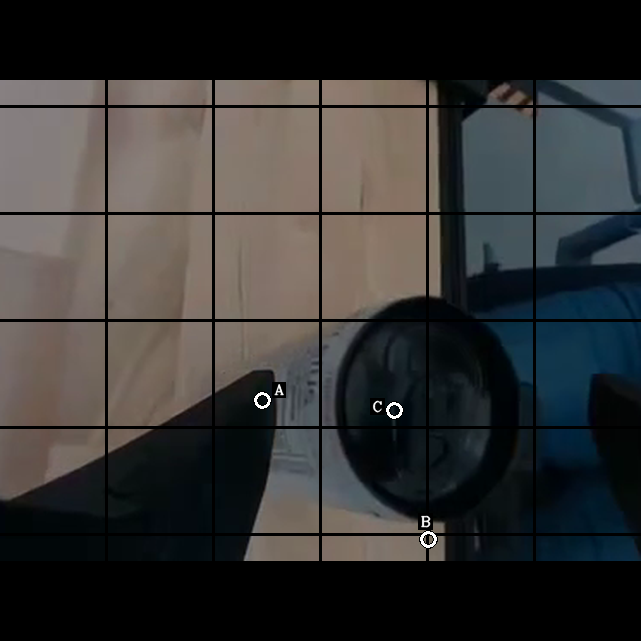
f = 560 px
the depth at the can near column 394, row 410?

Approx. 136 millimetres

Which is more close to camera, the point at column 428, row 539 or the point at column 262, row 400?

The point at column 262, row 400

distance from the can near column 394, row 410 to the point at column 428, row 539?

Approx. 202 millimetres

